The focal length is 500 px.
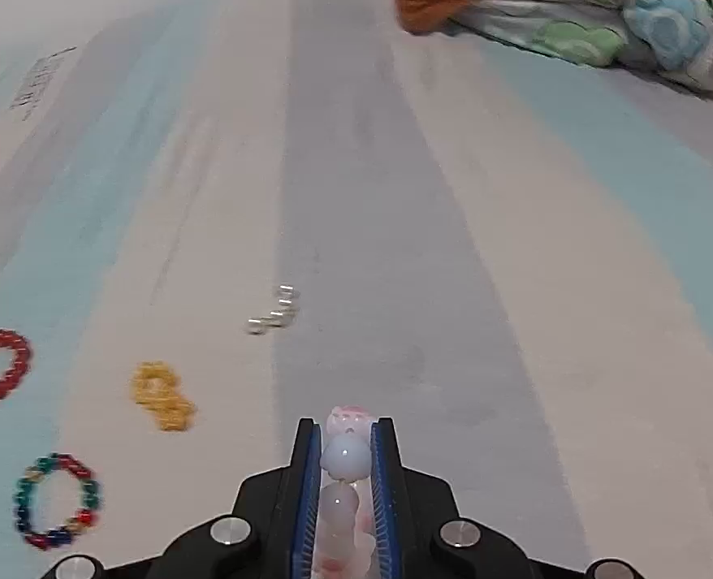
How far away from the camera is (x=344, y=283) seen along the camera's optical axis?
1.155 feet

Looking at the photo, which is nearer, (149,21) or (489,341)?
(489,341)

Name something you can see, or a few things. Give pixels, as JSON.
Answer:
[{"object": "pale pink bead bracelet", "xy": [343, 459]}, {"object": "multicoloured bead bracelet", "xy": [58, 501]}]

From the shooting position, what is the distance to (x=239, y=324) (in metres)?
0.334

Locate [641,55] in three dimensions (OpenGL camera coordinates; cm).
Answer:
(42.2, 35.3, -60.0)

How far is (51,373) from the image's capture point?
318 mm

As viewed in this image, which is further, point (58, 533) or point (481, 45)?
point (481, 45)

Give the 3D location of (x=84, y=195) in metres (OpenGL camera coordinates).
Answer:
(-0.305, 0.109, -0.497)

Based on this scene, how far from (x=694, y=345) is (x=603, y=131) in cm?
30.1

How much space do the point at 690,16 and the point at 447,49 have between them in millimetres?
366

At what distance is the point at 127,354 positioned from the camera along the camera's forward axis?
324 mm

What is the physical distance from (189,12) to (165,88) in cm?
36.0

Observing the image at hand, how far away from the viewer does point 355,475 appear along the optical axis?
0.371ft

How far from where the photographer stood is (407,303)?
33.4cm

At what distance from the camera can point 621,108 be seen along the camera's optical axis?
531 mm

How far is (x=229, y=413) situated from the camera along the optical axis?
0.284 metres

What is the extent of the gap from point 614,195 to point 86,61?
94.7 cm

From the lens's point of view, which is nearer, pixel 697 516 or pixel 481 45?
pixel 697 516
